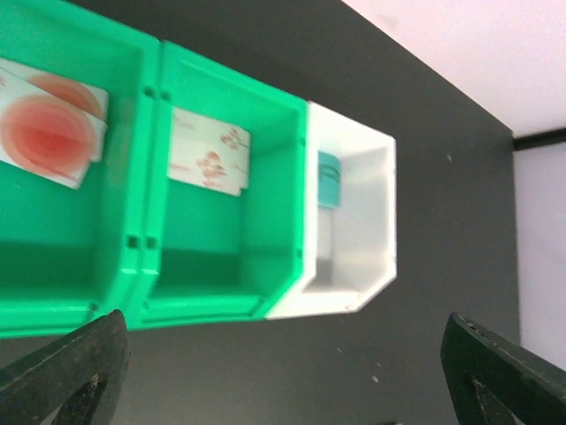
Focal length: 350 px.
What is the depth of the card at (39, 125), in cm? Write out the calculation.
Actual size ≈ 5.3 cm
Endpoints: (20, 167), (54, 96)
Size in the image = √((54 − 20)² + (167 − 96)²) = 79 px
Distance = focal length × actual size ÷ size in the image = 350 × 5.3 ÷ 79 = 23.5 cm
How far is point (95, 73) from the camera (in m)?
0.231
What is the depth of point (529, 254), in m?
0.798
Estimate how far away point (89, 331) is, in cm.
7.9
